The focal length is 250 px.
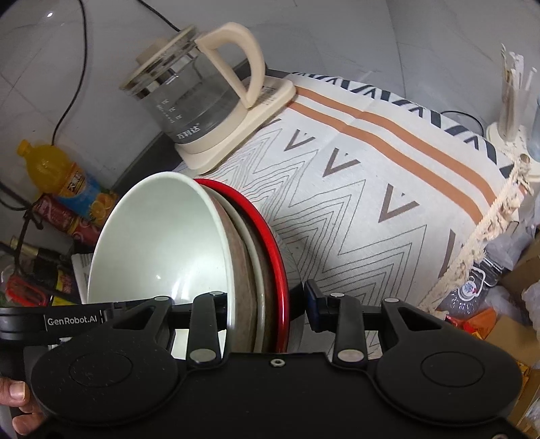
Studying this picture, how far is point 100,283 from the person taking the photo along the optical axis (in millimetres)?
149

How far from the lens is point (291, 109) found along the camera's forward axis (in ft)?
1.264

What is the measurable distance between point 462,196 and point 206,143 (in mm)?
359

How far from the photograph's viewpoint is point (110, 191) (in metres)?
0.424

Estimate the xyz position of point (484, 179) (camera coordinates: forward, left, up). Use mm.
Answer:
(201, -224, 46)

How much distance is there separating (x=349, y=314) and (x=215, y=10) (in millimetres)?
583

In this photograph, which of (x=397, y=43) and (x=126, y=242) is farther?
(x=397, y=43)

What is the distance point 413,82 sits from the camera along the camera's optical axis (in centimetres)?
80.9

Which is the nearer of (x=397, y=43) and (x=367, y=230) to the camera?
(x=367, y=230)

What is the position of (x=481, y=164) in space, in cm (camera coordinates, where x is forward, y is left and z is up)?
(20.7, -22.8, 6.4)

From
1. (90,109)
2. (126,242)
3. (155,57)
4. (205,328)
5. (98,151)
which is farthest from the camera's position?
(98,151)

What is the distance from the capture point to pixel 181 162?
443 millimetres

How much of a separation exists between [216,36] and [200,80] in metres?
0.069

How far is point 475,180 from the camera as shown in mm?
205

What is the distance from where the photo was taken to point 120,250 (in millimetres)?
160

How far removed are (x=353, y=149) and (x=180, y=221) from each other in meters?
0.217

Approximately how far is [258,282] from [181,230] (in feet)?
0.301

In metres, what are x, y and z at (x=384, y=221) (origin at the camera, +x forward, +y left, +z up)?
(0.235, -0.106, 0.001)

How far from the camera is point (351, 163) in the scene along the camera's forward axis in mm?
278

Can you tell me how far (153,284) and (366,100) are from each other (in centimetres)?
35.2

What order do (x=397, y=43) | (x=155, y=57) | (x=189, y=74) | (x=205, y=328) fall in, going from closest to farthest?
(x=205, y=328) < (x=155, y=57) < (x=189, y=74) < (x=397, y=43)

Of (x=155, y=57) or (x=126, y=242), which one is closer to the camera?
(x=126, y=242)

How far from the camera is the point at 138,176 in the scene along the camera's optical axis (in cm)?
47.6
